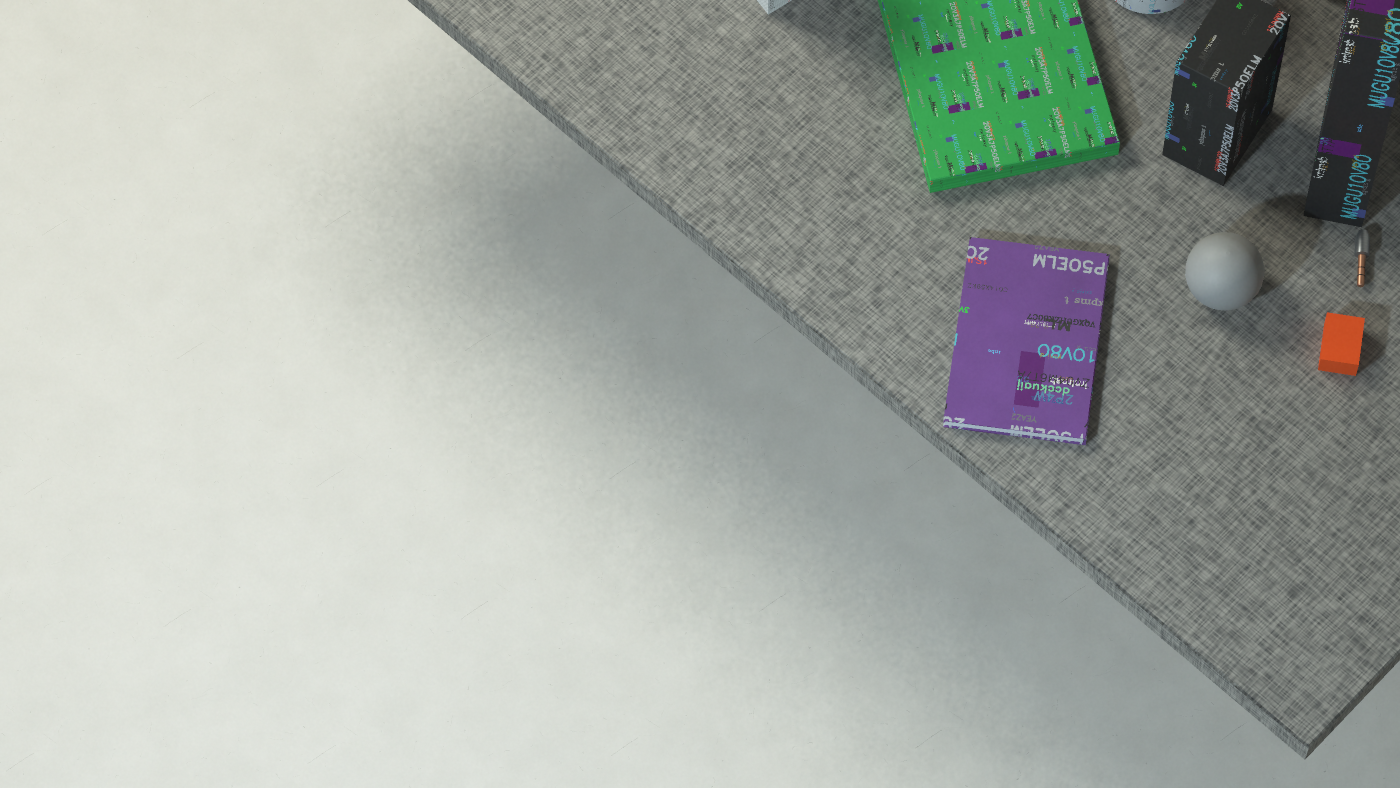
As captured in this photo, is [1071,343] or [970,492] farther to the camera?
[970,492]

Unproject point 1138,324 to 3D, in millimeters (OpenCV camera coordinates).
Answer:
(374, -59, 3303)

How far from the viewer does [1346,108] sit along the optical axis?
3166mm

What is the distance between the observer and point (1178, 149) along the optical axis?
3348 mm

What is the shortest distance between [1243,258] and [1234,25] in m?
0.195

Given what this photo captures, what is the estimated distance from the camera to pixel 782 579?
3.919 m

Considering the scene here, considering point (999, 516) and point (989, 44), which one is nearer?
point (989, 44)

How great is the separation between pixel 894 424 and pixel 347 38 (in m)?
0.752

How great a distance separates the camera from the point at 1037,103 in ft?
11.063

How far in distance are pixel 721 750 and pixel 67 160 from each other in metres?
0.978

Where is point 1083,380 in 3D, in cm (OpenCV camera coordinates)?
(32.4, -1.1, 326.8)

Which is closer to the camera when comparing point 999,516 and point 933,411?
point 933,411

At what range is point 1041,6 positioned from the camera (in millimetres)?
3414

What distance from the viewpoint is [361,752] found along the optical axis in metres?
3.855

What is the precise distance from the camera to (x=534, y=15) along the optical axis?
3.456 m

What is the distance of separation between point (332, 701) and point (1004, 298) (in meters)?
0.937

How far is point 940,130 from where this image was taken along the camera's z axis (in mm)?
3364
